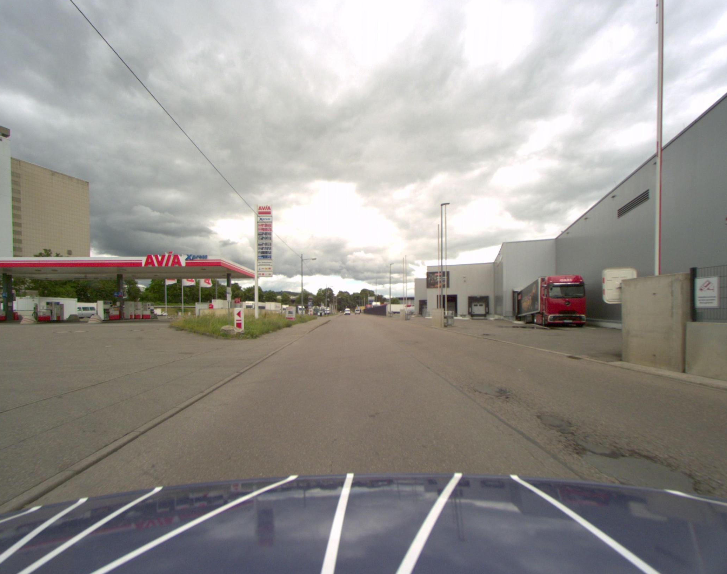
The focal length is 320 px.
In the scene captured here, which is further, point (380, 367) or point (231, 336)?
point (231, 336)

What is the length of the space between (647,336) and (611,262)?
1983 cm

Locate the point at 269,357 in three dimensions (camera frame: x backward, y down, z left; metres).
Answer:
(-11.02, 2.50, 3.36)

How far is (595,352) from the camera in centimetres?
995

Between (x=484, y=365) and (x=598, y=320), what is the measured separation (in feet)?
67.8

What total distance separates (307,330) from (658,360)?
18698 millimetres

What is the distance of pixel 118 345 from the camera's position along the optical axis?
1295 centimetres

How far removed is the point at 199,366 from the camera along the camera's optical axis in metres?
8.81

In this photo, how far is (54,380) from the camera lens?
22.6 feet

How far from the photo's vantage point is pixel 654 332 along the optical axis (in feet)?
24.3

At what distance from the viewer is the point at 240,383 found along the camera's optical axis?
7.31 metres

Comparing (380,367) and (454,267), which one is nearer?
(380,367)

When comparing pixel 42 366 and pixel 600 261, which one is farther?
pixel 600 261

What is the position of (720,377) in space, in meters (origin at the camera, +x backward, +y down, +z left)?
(-6.09, 1.69, -6.60)

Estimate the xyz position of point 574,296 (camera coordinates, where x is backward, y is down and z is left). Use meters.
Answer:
(-23.38, 0.76, -14.87)

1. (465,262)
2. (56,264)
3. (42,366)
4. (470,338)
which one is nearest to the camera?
(42,366)

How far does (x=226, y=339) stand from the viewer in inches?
608

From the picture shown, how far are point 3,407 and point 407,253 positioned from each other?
38.8 m

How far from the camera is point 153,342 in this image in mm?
14189

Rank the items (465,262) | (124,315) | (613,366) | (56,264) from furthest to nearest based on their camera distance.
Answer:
1. (465,262)
2. (124,315)
3. (56,264)
4. (613,366)

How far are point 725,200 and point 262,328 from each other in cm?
2123

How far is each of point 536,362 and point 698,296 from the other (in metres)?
3.45

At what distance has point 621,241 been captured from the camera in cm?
2220
